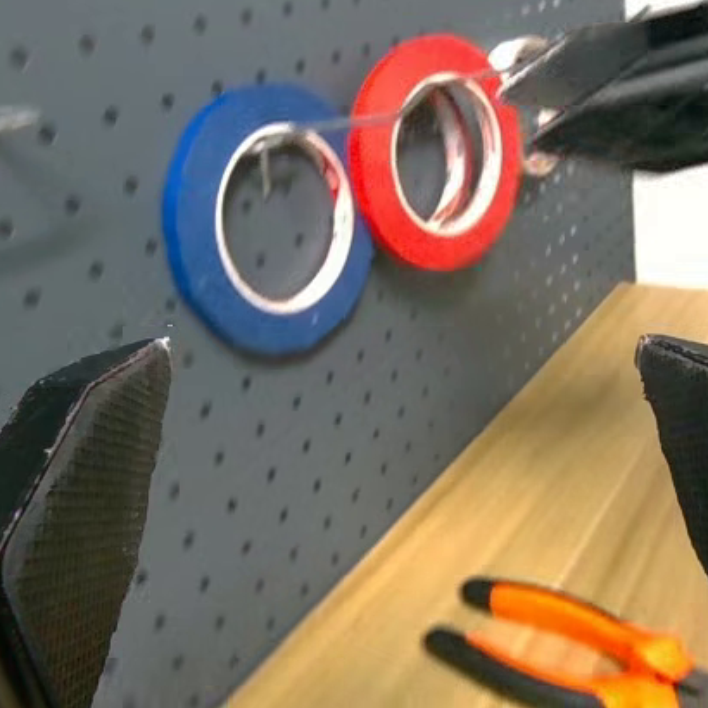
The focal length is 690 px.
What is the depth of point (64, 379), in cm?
7.9
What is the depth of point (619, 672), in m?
0.279
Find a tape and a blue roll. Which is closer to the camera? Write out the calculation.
Tape: at (437, 61), depth ≈ 33.6 cm
Blue roll: at (265, 325), depth ≈ 28.6 cm
Comparison: 28.6 < 33.6
Closer to the camera: blue roll
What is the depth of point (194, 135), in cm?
25.4
